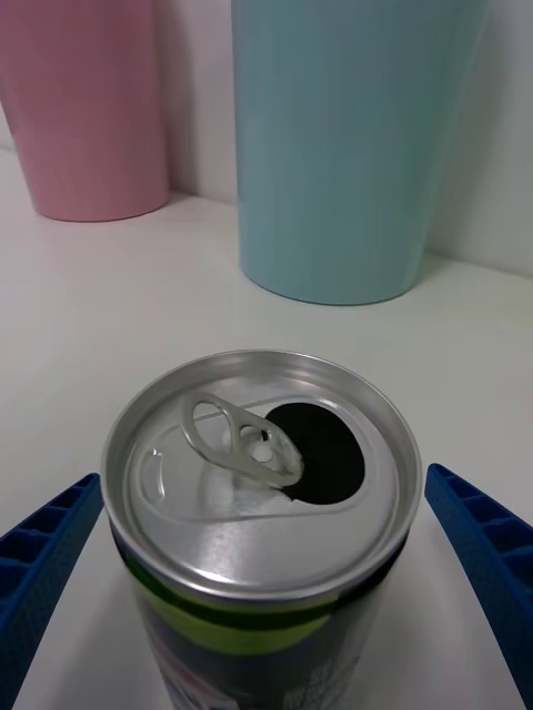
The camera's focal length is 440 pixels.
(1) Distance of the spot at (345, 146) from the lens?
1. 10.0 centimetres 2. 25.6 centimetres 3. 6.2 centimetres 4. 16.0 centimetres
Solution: 2.
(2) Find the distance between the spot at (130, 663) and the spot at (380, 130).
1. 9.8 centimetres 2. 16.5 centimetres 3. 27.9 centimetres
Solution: 3.
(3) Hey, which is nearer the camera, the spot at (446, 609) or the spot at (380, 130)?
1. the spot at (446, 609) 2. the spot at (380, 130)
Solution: 1.
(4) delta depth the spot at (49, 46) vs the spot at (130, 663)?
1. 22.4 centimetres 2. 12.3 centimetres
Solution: 1.
